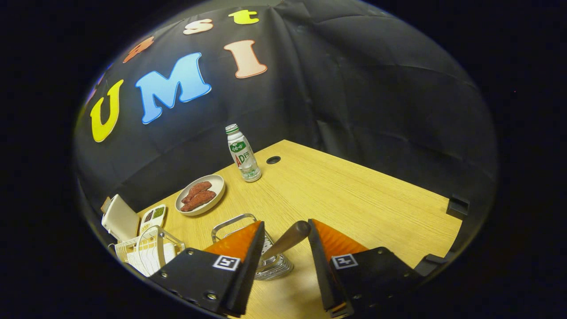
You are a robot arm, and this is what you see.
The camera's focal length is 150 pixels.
[request] Assess if the spot at x=355, y=77 is at a larger distance from the camera than the spot at x=249, y=243. Reply YES or NO.
[reply] YES
[request] camera to the spot at x=187, y=109 distance pls
[inches]
[reply] 18.6 inches
[request] Please tell me the depth of the spot at x=211, y=211 as seen from the camera. [inches]
[reply] 13.7 inches
[request] Which of the spot at x=179, y=101 and the spot at x=363, y=223 is at the greater distance from the camera?
[reply] The spot at x=179, y=101
[request] Give me the range from the camera to the spot at x=228, y=153. [inches]
[reply] 25.4 inches
[request] Q: distance between the spot at x=179, y=101 and the spot at x=211, y=211? [inches]
[reply] 21.3 inches
[request] If you measured straight from the spot at x=249, y=243 to the spot at x=363, y=223 with a ruler, what would you get? [inches]
[reply] 8.1 inches
